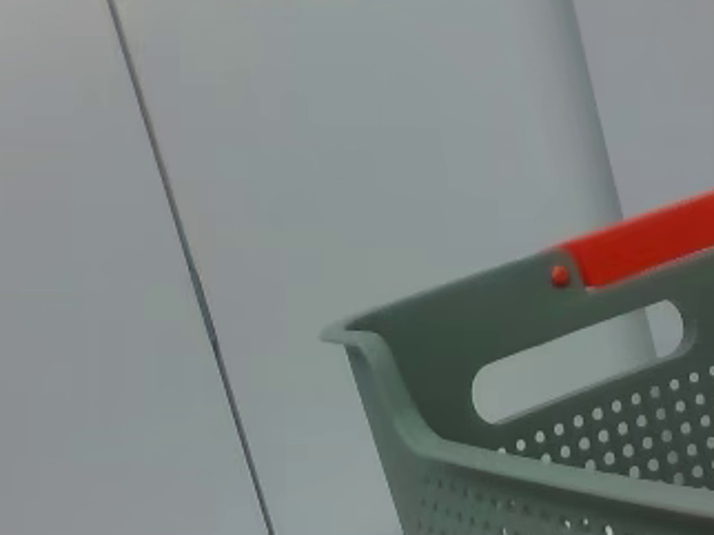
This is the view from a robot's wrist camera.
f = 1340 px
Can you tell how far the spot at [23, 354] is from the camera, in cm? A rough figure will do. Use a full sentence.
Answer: The estimated depth of the spot at [23, 354] from the camera is 82 centimeters.
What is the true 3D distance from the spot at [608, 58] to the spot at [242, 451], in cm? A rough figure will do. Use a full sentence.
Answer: Between the spot at [608, 58] and the spot at [242, 451], the distance is 35 centimeters.
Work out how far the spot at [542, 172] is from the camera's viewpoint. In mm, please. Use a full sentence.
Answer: In camera coordinates, the spot at [542, 172] has a depth of 923 millimeters.
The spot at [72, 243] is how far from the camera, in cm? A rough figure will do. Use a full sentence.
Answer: The camera sees the spot at [72, 243] at a depth of 83 centimeters.
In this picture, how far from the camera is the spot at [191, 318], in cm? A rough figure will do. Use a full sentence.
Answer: The distance between the lens and the spot at [191, 318] is 85 centimeters.
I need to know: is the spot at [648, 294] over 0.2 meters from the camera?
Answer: Yes.
